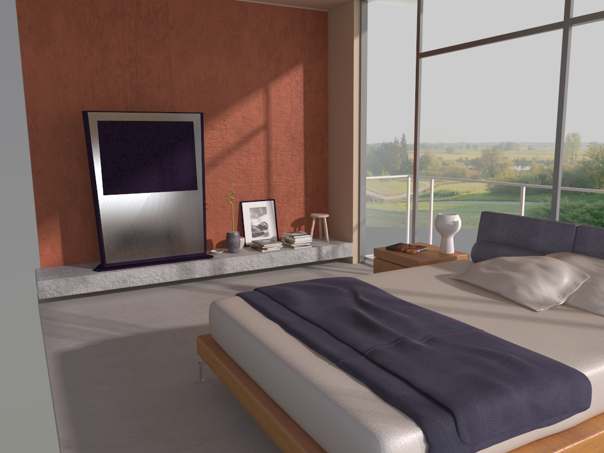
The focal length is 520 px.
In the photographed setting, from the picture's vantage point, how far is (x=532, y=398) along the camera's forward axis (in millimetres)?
2011

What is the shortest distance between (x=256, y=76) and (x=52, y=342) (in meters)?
3.73

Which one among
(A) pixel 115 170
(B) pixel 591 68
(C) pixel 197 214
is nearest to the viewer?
(A) pixel 115 170

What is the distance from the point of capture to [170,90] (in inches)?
228

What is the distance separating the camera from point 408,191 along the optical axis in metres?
6.87

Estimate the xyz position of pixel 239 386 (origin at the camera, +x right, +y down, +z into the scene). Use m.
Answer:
(-0.33, 0.84, 2.74)

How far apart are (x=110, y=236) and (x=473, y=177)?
770 inches

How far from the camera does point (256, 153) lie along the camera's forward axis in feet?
21.0

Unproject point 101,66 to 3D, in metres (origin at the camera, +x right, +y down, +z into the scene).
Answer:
(-2.09, -1.66, 5.43)

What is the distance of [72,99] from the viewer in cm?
534

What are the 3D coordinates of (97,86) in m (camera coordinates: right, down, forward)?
(-2.13, -1.46, 5.44)

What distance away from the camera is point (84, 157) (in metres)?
5.47

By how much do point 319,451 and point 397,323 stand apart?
842 millimetres

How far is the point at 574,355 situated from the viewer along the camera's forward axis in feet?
7.79

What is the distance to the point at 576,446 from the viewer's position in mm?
2154

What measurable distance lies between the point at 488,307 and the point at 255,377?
142cm

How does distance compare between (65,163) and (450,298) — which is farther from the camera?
(65,163)

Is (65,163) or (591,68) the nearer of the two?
(65,163)

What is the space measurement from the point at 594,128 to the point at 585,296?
21.2 m

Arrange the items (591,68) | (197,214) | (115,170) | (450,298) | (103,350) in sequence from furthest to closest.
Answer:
(591,68) → (197,214) → (115,170) → (103,350) → (450,298)

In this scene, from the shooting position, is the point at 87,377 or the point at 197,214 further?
the point at 197,214

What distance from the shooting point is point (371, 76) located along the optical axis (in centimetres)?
2248

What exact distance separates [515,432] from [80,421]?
2287 millimetres
